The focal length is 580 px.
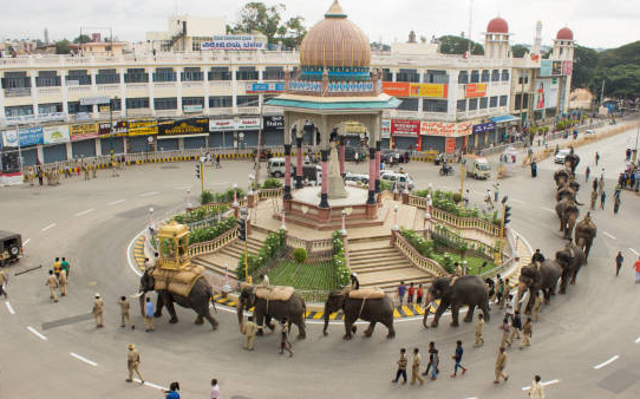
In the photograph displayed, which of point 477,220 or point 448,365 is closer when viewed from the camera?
point 448,365

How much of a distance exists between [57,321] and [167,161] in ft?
119

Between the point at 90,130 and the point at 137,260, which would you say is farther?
the point at 90,130

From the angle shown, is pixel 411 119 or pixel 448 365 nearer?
pixel 448 365

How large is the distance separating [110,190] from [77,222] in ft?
29.0

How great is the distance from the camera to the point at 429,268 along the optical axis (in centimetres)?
2891

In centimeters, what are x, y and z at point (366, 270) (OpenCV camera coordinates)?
(236, 361, 2957)

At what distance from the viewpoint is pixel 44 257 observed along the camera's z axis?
32.4 meters

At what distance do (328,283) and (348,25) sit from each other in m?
15.6

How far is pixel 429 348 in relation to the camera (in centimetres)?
2140

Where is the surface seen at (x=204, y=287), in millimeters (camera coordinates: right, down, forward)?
(-4666, 3566, 23896)

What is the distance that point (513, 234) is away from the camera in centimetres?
3518

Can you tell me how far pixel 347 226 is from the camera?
33186 millimetres

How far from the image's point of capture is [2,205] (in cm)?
4206

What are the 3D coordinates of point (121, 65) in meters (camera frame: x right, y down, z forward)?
(-19.68, -13.27, 58.14)

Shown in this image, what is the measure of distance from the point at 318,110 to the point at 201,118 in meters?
32.4

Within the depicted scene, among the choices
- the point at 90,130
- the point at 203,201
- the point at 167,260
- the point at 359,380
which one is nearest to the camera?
the point at 359,380

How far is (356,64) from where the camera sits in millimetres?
33957

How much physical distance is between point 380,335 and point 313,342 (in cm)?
278

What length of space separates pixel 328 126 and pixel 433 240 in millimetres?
8831

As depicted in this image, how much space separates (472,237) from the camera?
116 feet

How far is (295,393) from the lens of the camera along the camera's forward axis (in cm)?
1959

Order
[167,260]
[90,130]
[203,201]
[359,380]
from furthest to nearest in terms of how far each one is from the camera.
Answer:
[90,130]
[203,201]
[167,260]
[359,380]
